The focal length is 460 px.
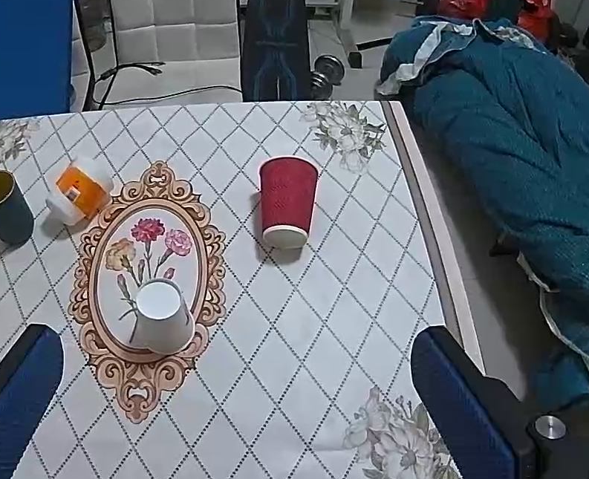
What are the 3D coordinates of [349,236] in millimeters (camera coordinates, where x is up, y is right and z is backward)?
(4, 82, -679)

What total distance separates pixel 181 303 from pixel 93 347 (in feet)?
0.481

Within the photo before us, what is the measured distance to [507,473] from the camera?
0.229ft

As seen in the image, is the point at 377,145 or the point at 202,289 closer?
the point at 202,289

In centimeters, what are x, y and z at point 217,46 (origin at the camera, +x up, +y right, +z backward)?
(58.8, -22.5, -129.4)

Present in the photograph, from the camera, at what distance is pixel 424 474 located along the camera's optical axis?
0.499 metres

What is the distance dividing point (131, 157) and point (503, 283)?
1295mm

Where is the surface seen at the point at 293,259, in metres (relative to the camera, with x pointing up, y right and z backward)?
(-0.028, -0.002, -0.648)

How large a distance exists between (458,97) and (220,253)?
1.250 metres

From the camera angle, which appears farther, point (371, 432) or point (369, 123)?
point (369, 123)

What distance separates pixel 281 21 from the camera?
1.926 metres

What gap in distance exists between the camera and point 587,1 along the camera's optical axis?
2385 mm

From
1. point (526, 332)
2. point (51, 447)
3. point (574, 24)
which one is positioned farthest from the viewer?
point (574, 24)

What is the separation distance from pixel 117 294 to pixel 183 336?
123 millimetres

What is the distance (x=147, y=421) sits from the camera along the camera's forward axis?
50.6 cm

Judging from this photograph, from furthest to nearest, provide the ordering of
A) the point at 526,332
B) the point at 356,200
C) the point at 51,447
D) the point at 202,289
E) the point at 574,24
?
the point at 574,24
the point at 526,332
the point at 356,200
the point at 202,289
the point at 51,447

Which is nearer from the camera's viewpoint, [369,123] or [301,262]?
[301,262]

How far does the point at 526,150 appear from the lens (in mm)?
1318

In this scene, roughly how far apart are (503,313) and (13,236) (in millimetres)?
1427

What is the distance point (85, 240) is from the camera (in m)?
0.629

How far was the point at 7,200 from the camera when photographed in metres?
0.530

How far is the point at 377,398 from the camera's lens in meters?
0.550

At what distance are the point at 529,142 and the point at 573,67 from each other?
4.841 ft
